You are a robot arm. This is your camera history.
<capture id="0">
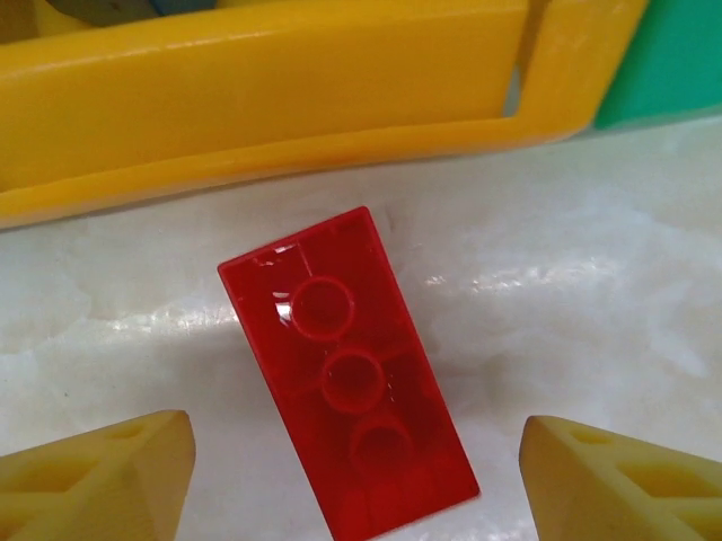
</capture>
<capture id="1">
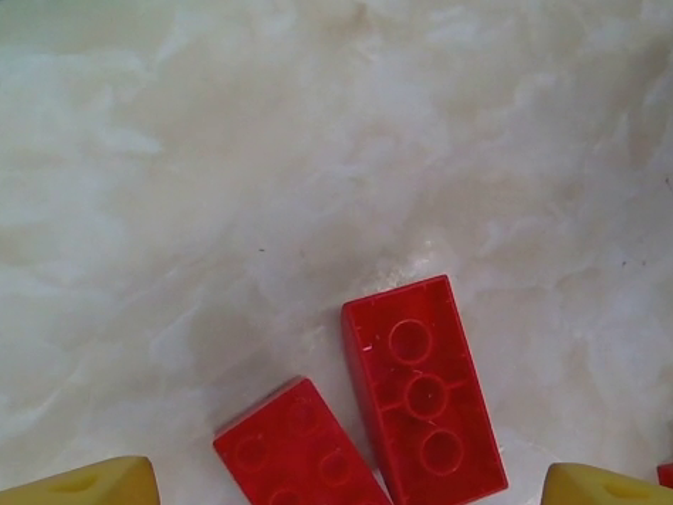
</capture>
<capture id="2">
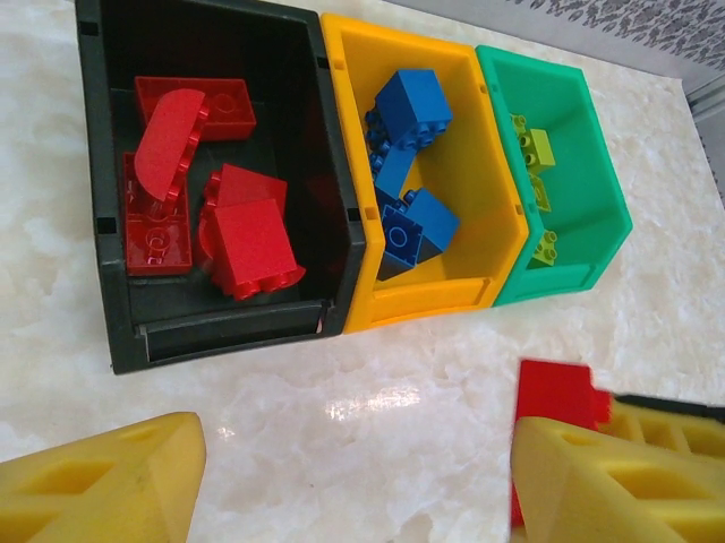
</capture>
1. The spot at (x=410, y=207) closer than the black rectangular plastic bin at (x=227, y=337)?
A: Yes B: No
B
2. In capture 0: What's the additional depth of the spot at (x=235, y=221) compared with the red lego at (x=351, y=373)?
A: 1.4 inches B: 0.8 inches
B
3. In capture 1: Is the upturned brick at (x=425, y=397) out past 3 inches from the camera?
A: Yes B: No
A
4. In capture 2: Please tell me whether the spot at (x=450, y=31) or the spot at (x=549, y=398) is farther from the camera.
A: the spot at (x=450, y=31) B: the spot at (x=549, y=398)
A
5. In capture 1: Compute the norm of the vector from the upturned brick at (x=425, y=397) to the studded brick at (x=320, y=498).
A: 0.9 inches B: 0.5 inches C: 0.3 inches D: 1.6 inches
D
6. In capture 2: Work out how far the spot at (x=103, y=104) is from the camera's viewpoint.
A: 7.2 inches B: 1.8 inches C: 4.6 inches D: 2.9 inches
A
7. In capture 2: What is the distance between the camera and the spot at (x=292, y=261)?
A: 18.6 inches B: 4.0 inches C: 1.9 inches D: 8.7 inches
D
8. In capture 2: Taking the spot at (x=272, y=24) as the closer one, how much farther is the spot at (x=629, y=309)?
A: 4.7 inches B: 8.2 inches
B
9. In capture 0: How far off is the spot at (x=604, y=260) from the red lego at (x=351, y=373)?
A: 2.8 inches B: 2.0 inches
A
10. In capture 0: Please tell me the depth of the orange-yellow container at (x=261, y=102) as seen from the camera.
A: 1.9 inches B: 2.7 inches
B
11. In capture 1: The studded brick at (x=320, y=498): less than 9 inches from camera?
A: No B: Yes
B
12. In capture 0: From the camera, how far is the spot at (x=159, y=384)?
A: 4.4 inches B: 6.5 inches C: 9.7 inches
A
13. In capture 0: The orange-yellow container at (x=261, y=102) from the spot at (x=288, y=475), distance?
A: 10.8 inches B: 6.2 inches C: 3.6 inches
C
